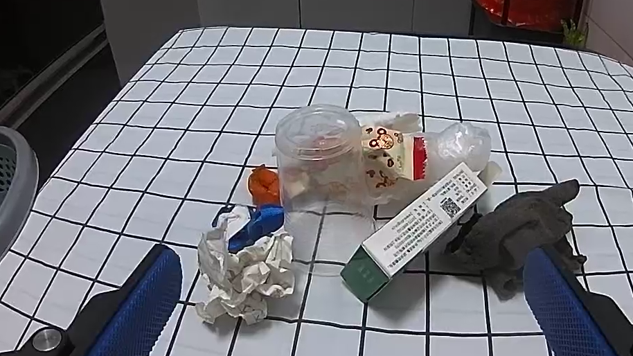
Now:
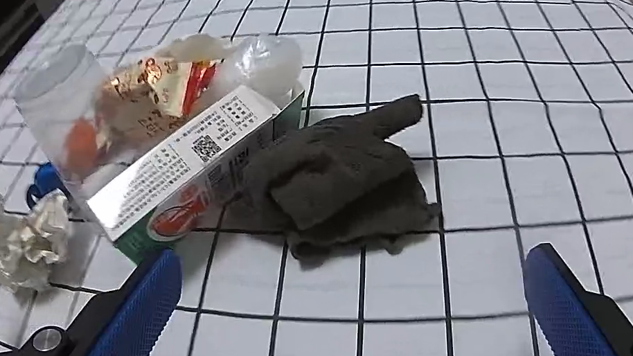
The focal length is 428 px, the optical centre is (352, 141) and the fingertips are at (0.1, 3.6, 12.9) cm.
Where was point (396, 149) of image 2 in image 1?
[569, 217]
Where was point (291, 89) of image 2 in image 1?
[484, 167]
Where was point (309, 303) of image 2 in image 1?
[511, 323]
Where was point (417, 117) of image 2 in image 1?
[572, 196]
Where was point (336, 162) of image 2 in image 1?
[541, 223]
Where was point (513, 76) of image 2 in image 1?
[607, 169]
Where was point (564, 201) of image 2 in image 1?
out of view
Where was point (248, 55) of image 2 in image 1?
[459, 139]
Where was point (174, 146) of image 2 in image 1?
[427, 203]
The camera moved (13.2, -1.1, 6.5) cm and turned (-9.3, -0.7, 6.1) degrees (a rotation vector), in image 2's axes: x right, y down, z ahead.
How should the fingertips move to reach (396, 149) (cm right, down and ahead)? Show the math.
Match in image 1: (569, 217)
Lens distortion: too large to triangulate
Depth ≈ 19.4 cm
Right of the camera = (x − centre x) × depth / focal length = (396 − 352) × 19.4 / 428 = 2.0 cm
Down from the camera = (y − centre y) × depth / focal length = (149 − 141) × 19.4 / 428 = 0.4 cm
From the fingertips = (right, down, depth) − fingertips = (2.0, 0.4, 19.4) − (0.1, 3.6, 12.9) = (1.9, -3.2, 6.5) cm
Would the fingertips close on that exact spot? no
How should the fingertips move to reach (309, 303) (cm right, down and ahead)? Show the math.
Match in image 1: (511, 323)
Lens distortion: too large to triangulate
Depth ≈ 18.6 cm
Right of the camera ≈ -2.0 cm
Down from the camera ≈ 7.5 cm
From the fingertips = (right, down, depth) − fingertips = (-2.0, 7.5, 18.6) − (0.1, 3.6, 12.9) = (-2.1, 3.9, 5.7) cm
Would the fingertips close on that exact spot? no
